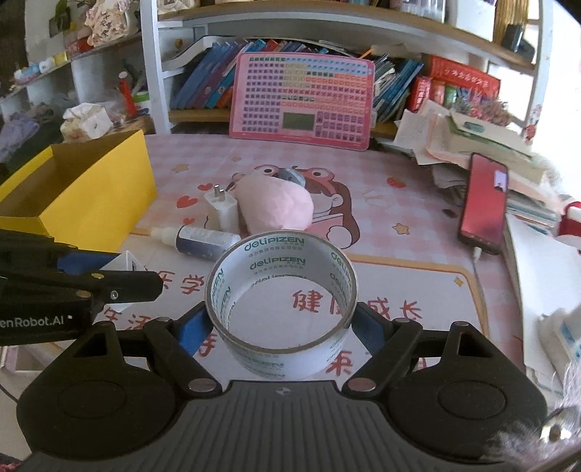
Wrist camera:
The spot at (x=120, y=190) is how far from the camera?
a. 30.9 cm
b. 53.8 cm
a. 30.9 cm

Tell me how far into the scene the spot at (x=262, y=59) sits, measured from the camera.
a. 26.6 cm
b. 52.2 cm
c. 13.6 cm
b. 52.2 cm

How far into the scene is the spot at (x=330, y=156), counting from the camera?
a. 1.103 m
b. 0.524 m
b. 0.524 m

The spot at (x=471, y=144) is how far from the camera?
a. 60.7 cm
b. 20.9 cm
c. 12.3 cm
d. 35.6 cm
d. 35.6 cm

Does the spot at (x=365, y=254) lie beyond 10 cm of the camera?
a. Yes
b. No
a. Yes

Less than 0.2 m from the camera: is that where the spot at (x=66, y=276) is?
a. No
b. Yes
b. Yes

